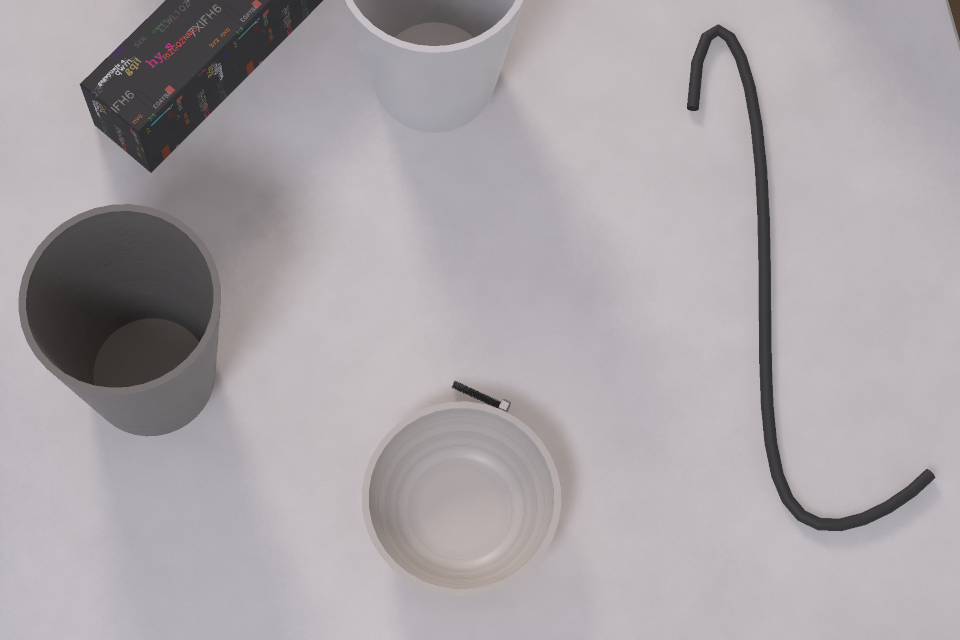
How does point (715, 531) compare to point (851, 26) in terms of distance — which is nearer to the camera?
point (715, 531)

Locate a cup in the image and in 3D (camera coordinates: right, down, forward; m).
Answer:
(126,315), at (-0.157, -0.002, 0.980)

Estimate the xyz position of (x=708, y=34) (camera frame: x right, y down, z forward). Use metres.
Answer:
(0.107, -0.134, 1.037)

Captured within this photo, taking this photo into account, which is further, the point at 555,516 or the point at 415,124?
the point at 415,124

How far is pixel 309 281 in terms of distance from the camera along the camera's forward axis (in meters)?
1.00

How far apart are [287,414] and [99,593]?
113 mm

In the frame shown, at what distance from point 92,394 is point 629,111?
29.8 centimetres

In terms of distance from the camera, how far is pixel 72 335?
947 mm

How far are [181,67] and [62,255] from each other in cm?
12.0

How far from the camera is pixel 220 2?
0.99 metres

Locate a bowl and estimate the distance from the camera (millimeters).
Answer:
[461,498], 965 millimeters

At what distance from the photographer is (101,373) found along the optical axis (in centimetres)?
98.0

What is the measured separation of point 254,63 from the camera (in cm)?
102.6

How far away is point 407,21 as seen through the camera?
3.382ft

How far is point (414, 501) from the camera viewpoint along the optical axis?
96.4cm

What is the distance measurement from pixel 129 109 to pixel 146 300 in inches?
3.32

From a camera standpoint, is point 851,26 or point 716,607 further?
point 851,26

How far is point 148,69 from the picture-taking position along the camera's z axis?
38.60 inches

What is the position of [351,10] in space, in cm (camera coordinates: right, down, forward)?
(-5.3, -12.9, 92.0)
